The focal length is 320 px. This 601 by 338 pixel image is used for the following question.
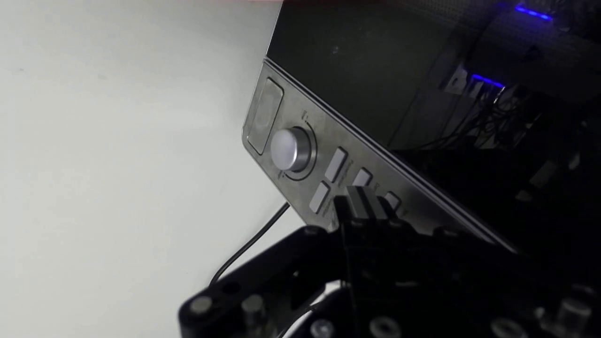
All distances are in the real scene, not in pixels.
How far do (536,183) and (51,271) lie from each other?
36.2 cm

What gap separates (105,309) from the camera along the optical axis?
1.168 feet

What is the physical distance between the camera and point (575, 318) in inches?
3.23

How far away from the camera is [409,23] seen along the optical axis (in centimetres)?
16.3

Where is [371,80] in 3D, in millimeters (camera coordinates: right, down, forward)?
(43, -50, 181)

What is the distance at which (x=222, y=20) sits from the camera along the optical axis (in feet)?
0.77

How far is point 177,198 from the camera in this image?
0.32 meters

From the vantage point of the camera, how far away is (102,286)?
332mm

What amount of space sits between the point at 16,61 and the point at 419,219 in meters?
0.24

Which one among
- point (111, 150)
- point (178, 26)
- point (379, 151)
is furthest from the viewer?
point (111, 150)

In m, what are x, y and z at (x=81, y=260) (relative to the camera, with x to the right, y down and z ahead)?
(-0.198, 0.085, 0.297)

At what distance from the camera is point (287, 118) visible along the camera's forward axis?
0.782 feet

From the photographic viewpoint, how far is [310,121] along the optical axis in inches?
8.66

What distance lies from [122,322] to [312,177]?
1.079ft

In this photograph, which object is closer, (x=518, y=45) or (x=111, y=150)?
(x=518, y=45)

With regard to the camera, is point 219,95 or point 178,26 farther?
point 219,95

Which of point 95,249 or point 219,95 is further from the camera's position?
point 95,249

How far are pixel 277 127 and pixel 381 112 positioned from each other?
9.3 cm

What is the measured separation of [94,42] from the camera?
0.20 m

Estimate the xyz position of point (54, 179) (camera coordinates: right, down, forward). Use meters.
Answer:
(-0.179, 0.008, 0.238)

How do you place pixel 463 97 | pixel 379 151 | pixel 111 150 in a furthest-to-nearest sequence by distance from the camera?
pixel 111 150
pixel 379 151
pixel 463 97

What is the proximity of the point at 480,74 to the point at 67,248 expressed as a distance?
0.33 meters

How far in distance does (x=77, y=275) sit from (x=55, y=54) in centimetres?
21.3
